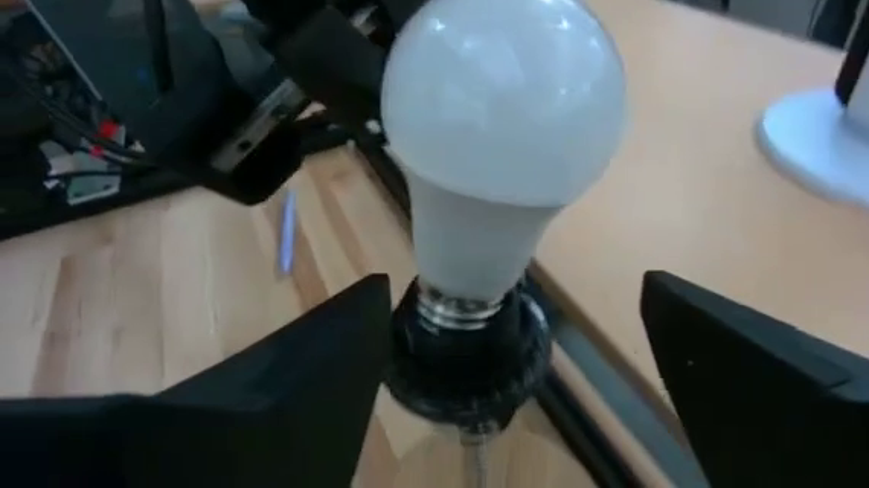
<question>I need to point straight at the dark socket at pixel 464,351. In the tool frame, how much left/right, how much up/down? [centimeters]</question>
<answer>1.7 to the left, 4.7 down</answer>
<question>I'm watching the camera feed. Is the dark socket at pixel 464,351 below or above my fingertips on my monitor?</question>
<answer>below</answer>
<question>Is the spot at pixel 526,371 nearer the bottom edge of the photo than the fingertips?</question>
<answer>yes</answer>
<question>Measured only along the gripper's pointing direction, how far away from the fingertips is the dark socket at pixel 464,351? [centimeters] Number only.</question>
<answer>4.5</answer>
